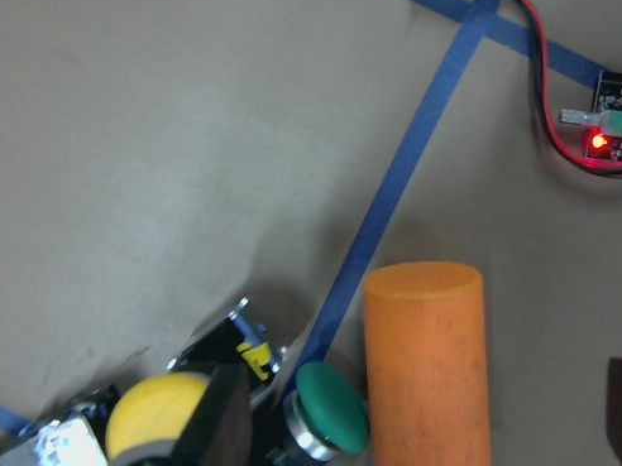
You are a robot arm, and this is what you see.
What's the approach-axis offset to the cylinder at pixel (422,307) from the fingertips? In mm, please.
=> Approximately 46 millimeters
